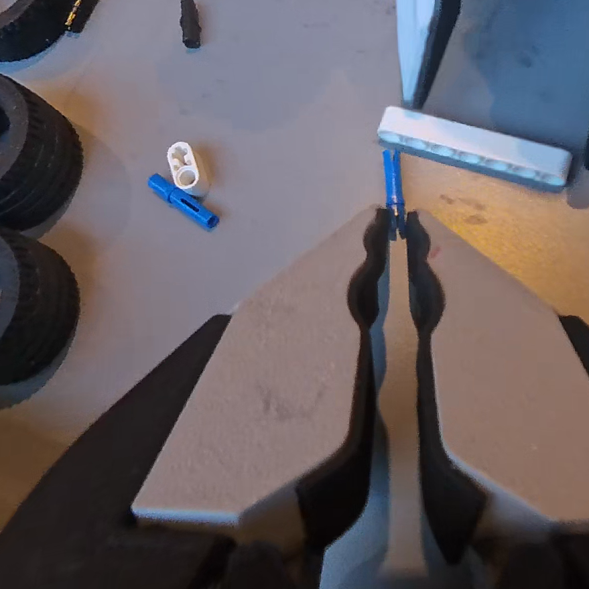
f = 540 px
Between the surface at (559, 307) and the surface at (39, 281), the one closer to the camera is the surface at (559, 307).
Measured from the camera, the surface at (375, 511) is 139 millimeters away.
Between the surface at (482, 293) and the surface at (490, 222), the greater distance from the camera belongs to the surface at (490, 222).
The estimated depth of the surface at (66, 346) from the camera is 173 millimeters.
The surface at (232, 490) lies at roughly 71 millimeters from the camera.
The Euclidean distance from the surface at (482, 293) to the surface at (559, 307) measures 52 millimeters.
